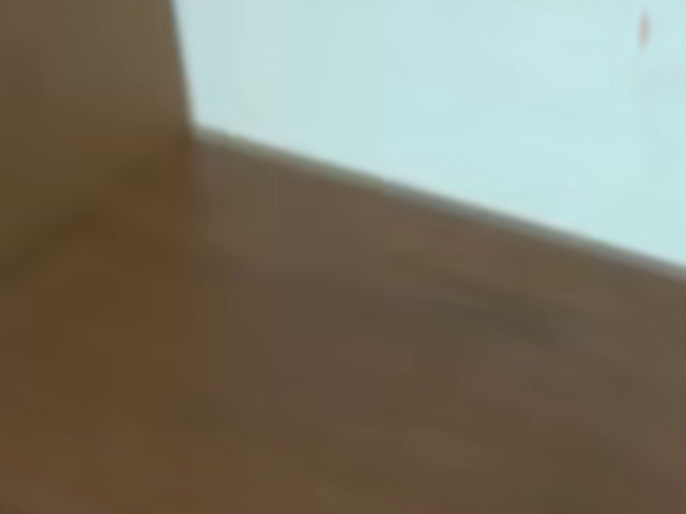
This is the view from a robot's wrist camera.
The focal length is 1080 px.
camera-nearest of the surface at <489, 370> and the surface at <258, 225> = The surface at <489, 370>
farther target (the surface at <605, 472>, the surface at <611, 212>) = The surface at <611, 212>
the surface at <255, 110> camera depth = 85.2cm
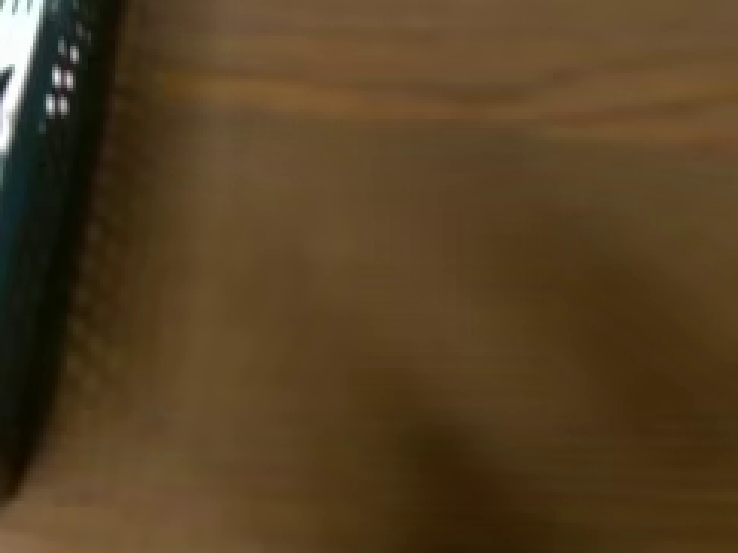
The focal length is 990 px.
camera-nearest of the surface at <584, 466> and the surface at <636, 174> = The surface at <584, 466>
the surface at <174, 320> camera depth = 33.0cm
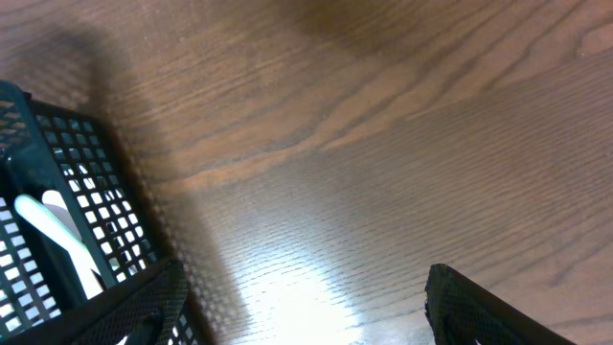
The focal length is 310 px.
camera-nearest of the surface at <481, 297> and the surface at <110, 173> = The surface at <481, 297>
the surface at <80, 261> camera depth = 27.8cm
